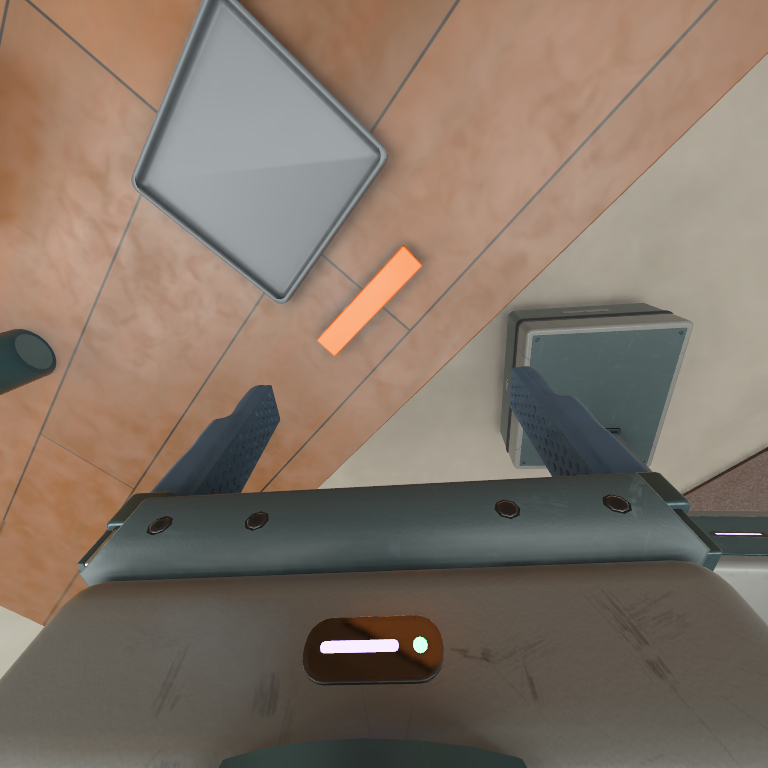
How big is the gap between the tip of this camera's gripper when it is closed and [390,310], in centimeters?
20.6

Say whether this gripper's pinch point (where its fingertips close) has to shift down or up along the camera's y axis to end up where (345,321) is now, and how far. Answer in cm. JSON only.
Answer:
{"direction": "up", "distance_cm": 6.9}

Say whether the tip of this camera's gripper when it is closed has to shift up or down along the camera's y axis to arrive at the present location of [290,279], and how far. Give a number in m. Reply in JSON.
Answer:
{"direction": "up", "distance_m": 0.110}

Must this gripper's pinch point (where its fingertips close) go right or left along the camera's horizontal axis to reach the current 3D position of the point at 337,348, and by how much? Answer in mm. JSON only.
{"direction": "left", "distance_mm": 52}

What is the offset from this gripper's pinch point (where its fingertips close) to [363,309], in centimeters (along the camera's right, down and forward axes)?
(-2.4, -7.9, 17.8)

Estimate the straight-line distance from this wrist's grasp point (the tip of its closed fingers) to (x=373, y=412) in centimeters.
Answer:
24.6

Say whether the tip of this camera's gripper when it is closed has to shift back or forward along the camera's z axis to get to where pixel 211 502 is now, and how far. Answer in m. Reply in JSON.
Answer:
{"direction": "back", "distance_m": 0.087}

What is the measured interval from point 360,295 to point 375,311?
2.1cm

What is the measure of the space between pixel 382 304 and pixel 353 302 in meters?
0.03

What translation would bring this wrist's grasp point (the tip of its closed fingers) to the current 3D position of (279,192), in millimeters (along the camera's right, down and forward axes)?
(-98, -178, 147)

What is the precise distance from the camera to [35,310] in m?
0.39

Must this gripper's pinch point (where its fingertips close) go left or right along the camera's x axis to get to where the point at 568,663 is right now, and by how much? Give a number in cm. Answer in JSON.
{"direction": "right", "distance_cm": 2.0}

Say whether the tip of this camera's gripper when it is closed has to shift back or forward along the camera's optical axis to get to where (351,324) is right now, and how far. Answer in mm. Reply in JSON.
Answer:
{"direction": "forward", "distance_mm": 186}

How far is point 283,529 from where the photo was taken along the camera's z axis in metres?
0.07

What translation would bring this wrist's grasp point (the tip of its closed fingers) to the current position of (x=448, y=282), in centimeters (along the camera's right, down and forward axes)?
(6.0, -10.4, 17.2)

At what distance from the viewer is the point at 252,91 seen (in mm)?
281

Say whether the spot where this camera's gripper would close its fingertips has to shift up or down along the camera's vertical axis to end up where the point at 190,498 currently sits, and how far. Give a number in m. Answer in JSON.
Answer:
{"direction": "down", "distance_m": 0.021}

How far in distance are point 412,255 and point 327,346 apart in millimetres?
125

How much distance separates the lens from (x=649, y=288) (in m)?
1.11

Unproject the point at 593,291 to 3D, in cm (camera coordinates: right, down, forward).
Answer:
(69.0, -30.5, 113.3)
